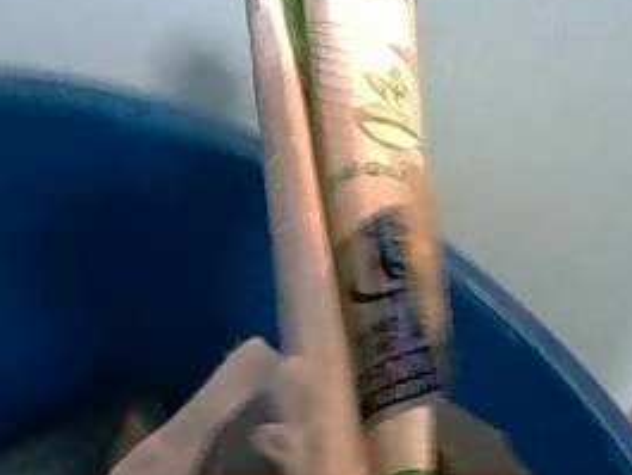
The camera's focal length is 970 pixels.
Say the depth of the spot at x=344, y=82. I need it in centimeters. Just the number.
10.6
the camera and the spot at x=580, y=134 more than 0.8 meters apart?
no
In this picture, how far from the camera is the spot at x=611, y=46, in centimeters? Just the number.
32.5
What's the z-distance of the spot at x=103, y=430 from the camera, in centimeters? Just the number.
29.7
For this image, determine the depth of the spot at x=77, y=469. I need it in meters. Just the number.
0.290
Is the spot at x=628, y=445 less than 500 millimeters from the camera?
yes
